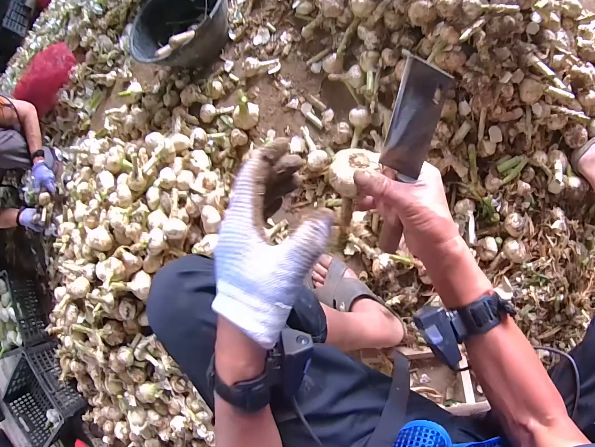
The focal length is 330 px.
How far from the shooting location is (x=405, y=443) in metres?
0.291

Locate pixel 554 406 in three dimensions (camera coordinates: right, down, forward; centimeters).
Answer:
(26.0, 20.1, 22.8)

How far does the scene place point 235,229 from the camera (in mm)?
247

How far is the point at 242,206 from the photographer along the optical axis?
0.248m

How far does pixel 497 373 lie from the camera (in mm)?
278

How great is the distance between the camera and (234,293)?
23.9 cm

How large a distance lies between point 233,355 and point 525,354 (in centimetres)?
29.3

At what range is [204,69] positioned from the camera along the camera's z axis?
0.834 meters

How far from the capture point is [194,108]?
0.837 meters

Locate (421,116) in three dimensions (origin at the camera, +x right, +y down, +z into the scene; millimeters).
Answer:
(117, -107, 296)

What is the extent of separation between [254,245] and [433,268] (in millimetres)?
205

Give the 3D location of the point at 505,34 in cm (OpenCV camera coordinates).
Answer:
(34.1, -35.3, 42.8)

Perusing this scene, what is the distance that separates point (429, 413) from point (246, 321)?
31.1cm

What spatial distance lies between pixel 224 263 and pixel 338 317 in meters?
0.301

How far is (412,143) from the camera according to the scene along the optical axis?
31.8cm

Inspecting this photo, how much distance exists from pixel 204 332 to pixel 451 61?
59.4cm

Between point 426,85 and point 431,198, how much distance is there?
12.0 centimetres

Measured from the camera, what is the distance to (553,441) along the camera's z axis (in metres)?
0.194
